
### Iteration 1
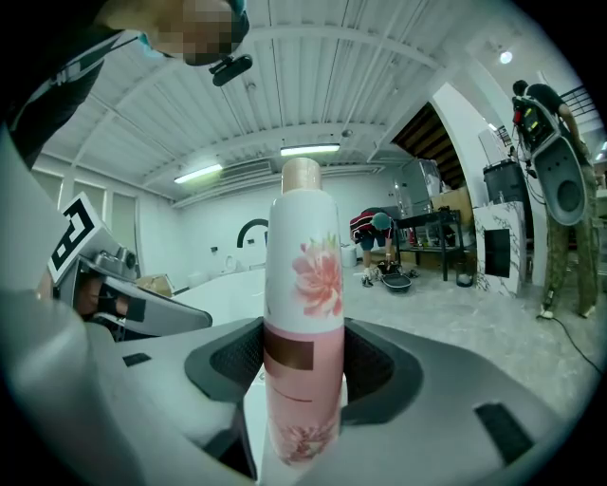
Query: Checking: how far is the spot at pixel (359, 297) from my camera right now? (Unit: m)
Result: 1.65
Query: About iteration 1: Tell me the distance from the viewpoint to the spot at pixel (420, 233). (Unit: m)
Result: 2.05
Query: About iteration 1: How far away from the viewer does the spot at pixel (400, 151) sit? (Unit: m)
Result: 2.88

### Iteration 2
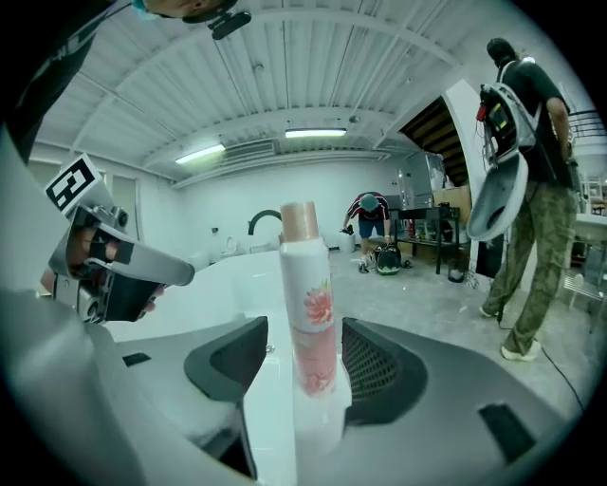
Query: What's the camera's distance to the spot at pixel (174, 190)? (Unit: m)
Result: 3.14
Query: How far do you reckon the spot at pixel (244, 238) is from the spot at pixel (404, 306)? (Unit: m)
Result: 3.77
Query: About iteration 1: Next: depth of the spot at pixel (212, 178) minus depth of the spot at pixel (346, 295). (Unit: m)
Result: 1.34
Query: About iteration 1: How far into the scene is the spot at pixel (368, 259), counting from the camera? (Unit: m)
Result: 2.15
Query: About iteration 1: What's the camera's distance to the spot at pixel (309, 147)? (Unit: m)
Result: 2.45
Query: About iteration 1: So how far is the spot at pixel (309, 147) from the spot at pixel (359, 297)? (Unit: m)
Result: 2.72
